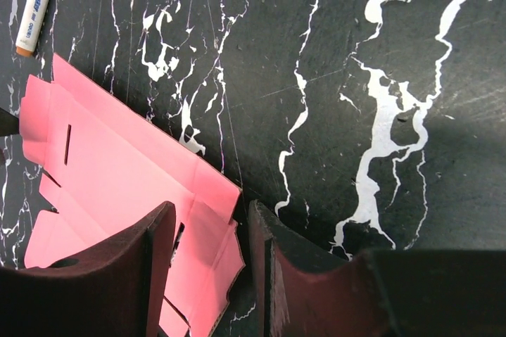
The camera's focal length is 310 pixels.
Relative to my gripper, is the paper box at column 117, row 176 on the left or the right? left
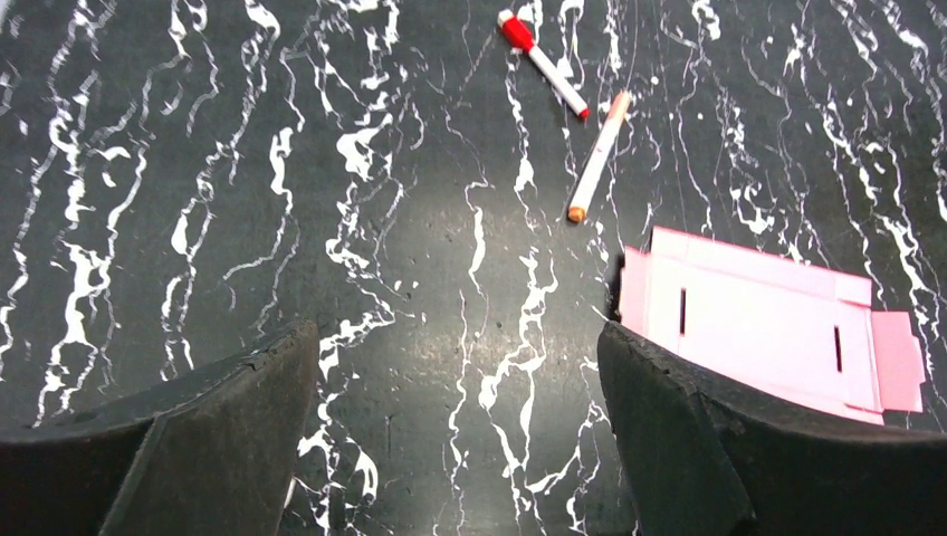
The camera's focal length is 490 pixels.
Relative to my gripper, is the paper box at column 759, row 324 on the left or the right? right
